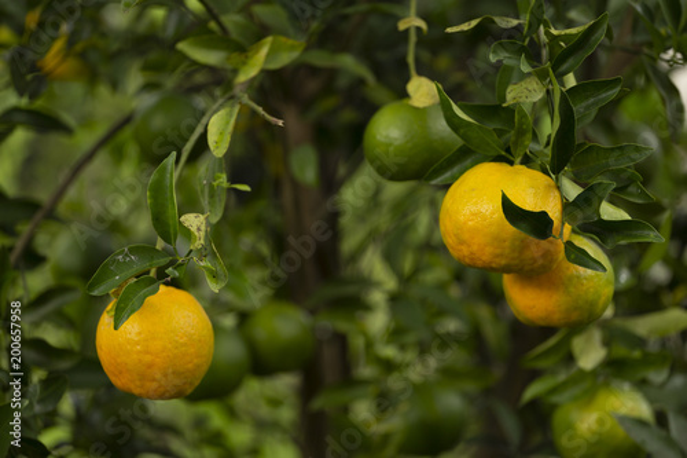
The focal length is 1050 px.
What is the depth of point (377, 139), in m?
0.715
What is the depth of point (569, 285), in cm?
62.4
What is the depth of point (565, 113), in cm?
58.3
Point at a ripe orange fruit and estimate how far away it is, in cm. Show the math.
Pixel: (489, 223)
Opposite edges: (444, 200), (562, 244)
Size in pixels = √((562 - 444)² + (244 - 200)²) = 126 px
True size ≈ 7.1 cm
Distance from the camera = focal length · true size / size in pixels = 1050 · 7.1 / 126 = 59.2 cm
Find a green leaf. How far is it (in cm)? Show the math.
Pixel: (164, 201)
Opposite edges: (162, 161), (168, 244)
Size in pixels = √((168 - 162)² + (244 - 161)²) = 83 px
True size ≈ 4.9 cm
Distance from the camera = focal length · true size / size in pixels = 1050 · 4.9 / 83 = 62.0 cm
